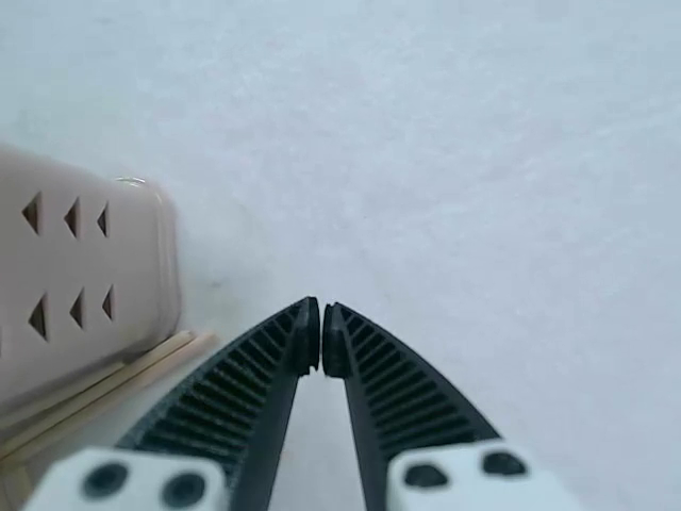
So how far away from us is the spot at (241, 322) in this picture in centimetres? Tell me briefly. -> The depth of the spot at (241, 322) is 20.4 centimeters.
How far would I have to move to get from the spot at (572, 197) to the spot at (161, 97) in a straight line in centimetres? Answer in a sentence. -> The vector from the spot at (572, 197) to the spot at (161, 97) has a length of 17.5 centimeters.
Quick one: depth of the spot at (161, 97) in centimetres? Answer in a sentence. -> The camera is separated from the spot at (161, 97) by 20.9 centimeters.
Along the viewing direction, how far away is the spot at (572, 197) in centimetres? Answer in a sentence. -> The estimated depth of the spot at (572, 197) from the camera is 19.1 centimeters.
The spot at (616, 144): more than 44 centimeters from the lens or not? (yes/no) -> no
